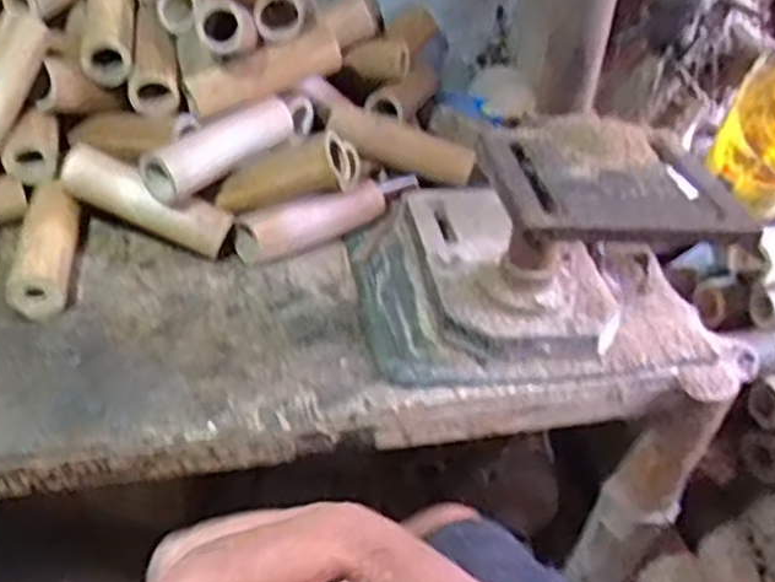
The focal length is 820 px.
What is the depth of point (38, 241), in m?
0.80
